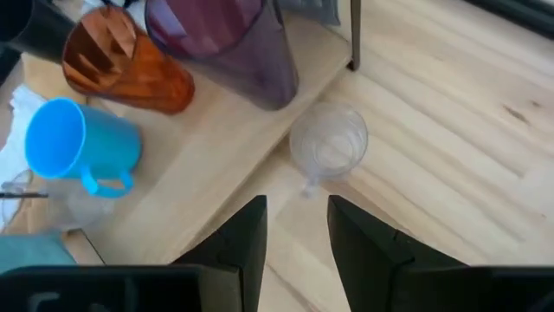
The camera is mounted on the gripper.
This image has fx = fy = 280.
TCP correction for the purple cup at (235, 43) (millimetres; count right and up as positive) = -35, 61
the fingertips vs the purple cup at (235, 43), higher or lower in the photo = lower
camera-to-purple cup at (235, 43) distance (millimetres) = 171
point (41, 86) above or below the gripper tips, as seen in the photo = above
